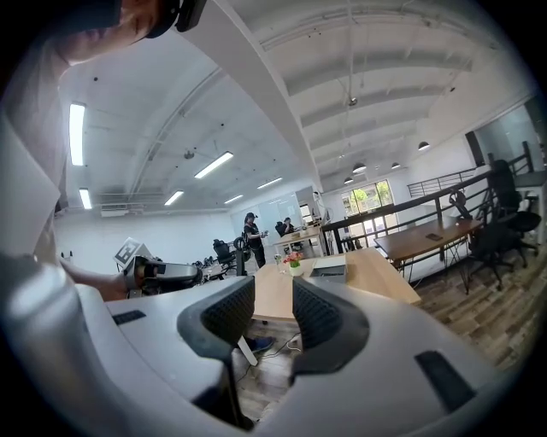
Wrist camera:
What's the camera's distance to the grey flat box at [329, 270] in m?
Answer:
0.85 m
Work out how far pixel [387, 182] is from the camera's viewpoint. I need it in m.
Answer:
5.18 m
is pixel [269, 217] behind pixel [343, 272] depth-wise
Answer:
yes
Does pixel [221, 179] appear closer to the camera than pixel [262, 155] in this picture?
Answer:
no
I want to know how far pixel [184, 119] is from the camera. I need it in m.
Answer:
1.96 m
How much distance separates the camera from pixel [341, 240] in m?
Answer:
1.43 m
